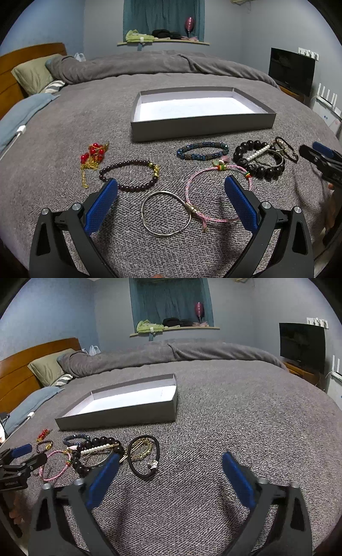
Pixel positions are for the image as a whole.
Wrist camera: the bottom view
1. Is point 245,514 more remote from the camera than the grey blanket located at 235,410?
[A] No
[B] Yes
[A] No
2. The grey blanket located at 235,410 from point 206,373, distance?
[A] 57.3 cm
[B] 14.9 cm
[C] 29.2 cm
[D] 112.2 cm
[C] 29.2 cm
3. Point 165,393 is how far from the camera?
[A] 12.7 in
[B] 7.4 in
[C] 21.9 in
[A] 12.7 in
